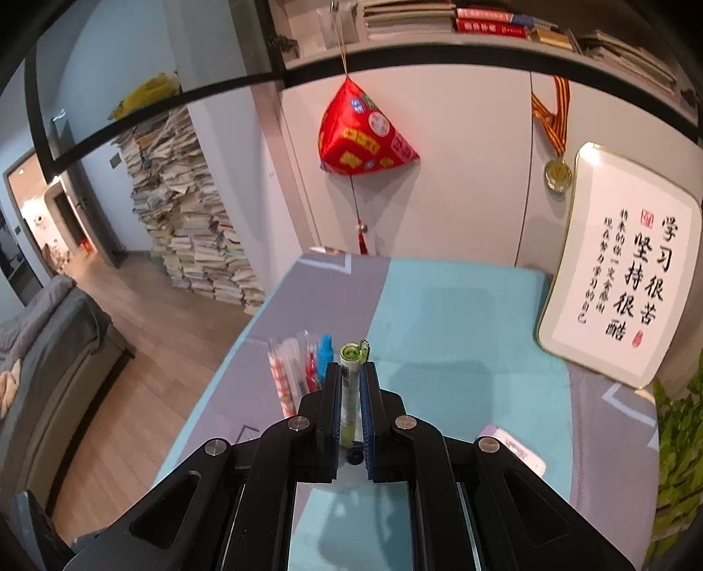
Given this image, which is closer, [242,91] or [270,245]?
[242,91]

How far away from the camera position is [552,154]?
0.349 m

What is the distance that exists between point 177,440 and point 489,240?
67.9cm

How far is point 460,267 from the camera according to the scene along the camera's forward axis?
386 millimetres

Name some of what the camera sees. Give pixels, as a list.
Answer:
- framed calligraphy board (623,272)
- green pen (350,387)

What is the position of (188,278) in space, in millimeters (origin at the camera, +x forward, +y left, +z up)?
(1322, 901, 119)

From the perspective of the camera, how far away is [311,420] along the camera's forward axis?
0.266 ft

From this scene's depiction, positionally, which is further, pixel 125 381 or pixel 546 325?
pixel 125 381

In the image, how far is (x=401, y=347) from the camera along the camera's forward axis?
308 millimetres

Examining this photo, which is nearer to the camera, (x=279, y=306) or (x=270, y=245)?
(x=279, y=306)

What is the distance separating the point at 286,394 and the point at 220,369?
0.206 m

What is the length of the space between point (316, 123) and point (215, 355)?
96.9cm

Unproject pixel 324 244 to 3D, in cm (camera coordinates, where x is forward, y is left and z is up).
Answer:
(74.8, 7.0, 15.4)

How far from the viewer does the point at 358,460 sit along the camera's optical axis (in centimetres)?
22.0

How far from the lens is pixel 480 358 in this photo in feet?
0.901

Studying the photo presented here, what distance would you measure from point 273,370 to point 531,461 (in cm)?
23.1

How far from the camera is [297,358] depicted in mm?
167

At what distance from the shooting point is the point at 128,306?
1518 millimetres
